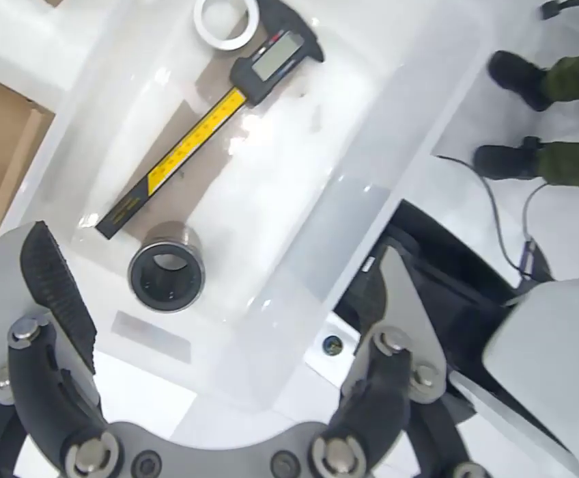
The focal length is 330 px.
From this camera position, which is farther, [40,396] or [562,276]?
[562,276]

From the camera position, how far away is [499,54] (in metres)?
1.138

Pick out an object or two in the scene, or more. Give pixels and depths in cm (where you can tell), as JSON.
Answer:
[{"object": "caliper", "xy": [216, 119], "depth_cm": 25.4}, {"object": "bushing", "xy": [168, 234], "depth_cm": 21.7}, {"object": "ring", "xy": [223, 43]}]

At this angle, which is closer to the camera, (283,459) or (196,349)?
(283,459)

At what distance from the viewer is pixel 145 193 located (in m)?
0.249

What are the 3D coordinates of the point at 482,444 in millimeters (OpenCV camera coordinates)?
(780, 828, 1421)

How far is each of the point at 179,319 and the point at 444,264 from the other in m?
0.788

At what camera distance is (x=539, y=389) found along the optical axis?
1.250ft

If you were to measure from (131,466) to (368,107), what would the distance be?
309mm

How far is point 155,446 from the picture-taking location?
0.058 m

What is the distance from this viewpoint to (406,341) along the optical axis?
96 millimetres

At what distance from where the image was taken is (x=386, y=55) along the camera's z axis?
298 mm

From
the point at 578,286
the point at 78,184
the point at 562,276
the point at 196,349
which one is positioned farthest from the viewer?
the point at 562,276

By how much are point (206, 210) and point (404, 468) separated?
1.492 meters

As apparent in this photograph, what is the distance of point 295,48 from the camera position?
0.257 m

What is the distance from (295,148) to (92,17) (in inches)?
7.59

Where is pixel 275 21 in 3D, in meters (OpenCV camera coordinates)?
(-0.010, -0.169, 0.252)

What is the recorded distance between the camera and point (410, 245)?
905 mm
